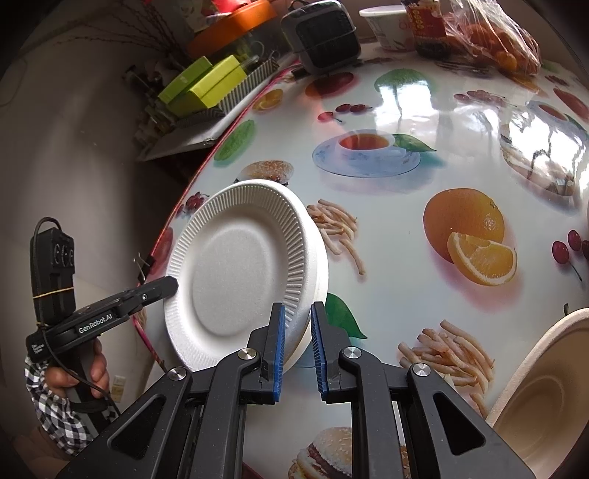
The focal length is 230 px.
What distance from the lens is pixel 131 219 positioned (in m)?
0.883

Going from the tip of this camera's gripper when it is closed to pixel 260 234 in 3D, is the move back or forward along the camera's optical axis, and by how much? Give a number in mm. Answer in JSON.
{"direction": "forward", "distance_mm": 43}

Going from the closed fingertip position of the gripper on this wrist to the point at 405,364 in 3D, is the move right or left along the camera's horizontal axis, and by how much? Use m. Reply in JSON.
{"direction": "right", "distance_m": 0.066}

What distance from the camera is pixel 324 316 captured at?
0.103 m

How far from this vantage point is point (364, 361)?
2.78 inches

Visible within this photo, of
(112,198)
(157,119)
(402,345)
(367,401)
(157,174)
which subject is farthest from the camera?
(157,174)

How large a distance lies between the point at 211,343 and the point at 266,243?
91 millimetres

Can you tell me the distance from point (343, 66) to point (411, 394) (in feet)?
1.472

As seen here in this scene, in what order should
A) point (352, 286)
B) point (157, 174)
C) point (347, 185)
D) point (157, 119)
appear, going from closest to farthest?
point (352, 286) → point (347, 185) → point (157, 119) → point (157, 174)

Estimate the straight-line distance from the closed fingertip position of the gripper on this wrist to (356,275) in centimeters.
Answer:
5.1

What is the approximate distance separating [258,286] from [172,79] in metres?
0.975

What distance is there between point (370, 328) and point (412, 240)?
2.58 inches

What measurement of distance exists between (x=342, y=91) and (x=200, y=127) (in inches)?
15.80

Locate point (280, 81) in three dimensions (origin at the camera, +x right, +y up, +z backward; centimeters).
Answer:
(-2.7, 34.2, -36.6)

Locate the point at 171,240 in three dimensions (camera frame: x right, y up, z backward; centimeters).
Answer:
(-17.9, 1.5, -29.8)

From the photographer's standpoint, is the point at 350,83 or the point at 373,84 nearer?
the point at 373,84

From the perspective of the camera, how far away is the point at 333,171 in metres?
0.200

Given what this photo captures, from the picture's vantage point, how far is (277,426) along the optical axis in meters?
0.127

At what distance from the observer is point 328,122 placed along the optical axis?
0.775 ft

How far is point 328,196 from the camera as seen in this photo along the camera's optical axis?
19.0 cm

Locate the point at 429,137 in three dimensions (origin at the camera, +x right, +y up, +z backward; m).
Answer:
(0.126, 0.105, -0.164)

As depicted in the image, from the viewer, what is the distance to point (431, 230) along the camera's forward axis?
0.136m

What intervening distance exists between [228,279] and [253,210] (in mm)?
59

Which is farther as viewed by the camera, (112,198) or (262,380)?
(112,198)

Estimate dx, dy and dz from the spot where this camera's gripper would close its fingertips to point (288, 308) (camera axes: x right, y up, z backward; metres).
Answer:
(-0.004, 0.002, -0.002)

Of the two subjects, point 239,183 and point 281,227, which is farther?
point 239,183

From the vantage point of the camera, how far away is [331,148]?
0.215 m
